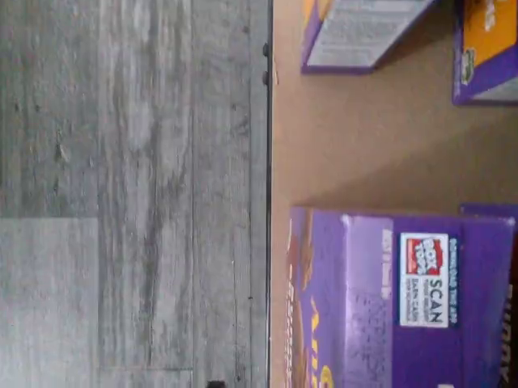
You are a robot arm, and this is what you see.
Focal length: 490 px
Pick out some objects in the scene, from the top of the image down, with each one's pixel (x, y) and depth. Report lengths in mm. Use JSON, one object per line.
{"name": "purple cardboard box", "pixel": [341, 36], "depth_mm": 255}
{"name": "purple cardboard box", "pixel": [486, 65], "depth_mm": 285}
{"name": "purple cardboard box", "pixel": [397, 301], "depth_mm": 129}

